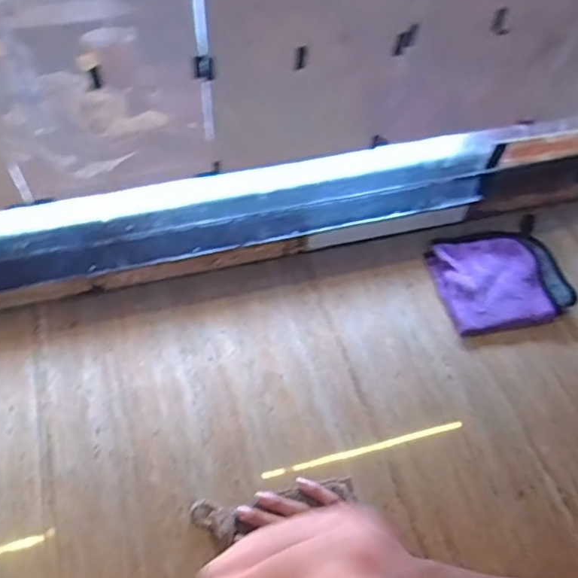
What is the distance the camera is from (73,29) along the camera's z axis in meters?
0.494

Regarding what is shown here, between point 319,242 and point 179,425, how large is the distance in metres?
0.308

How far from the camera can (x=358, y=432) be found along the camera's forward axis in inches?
24.25

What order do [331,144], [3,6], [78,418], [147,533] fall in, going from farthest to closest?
[331,144] → [78,418] → [147,533] → [3,6]

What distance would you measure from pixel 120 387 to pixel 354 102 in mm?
417

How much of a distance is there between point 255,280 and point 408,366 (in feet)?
0.752

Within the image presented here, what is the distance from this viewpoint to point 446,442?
617 mm

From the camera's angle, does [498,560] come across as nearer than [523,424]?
Yes

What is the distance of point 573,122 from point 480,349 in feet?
1.143

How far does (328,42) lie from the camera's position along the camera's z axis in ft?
1.877

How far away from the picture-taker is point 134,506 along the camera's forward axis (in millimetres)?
560

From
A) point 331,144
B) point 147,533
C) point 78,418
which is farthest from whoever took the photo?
point 331,144

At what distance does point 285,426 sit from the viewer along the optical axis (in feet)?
2.025

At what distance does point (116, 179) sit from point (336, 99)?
0.261m

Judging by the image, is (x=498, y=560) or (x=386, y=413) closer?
(x=498, y=560)

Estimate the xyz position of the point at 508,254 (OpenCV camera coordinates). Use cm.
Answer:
(29.3, -4.4, 76.1)

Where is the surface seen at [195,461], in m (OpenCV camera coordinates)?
(-0.102, 0.188, 0.594)

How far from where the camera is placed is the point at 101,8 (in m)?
0.486

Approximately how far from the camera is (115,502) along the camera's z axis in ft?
1.841

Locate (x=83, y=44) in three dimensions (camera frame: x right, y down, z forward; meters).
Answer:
(-0.182, -0.215, 0.508)

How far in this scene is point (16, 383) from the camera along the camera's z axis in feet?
2.069

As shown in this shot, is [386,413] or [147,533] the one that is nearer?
[147,533]

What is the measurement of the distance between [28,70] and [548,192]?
696 millimetres
